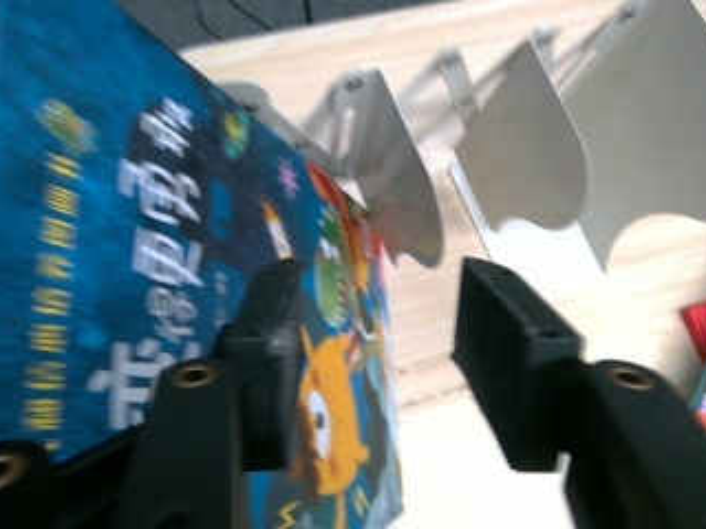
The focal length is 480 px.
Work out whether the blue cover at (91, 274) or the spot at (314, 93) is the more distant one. the spot at (314, 93)
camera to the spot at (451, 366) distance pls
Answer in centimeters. ~36.8 centimeters
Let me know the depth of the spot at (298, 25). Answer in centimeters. ~122.2 centimeters
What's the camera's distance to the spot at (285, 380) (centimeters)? ~7.5 centimeters
